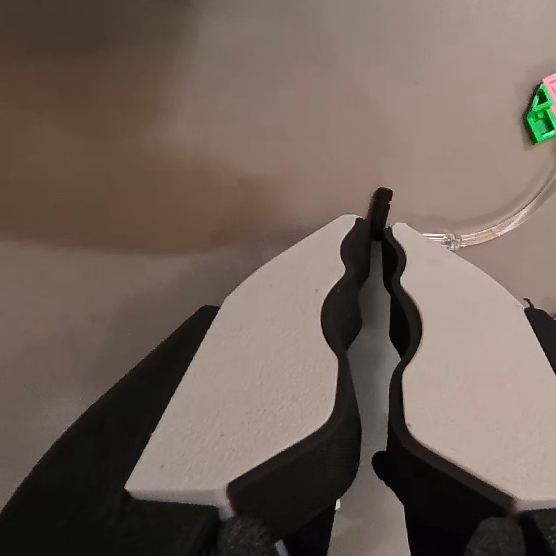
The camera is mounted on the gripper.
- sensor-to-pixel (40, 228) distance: 0.149 m.
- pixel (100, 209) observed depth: 0.147 m.
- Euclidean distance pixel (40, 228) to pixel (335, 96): 0.088 m.
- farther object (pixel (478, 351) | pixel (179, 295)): Pixel (179, 295).
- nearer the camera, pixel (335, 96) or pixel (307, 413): Pixel (307, 413).
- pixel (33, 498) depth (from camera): 0.071 m.
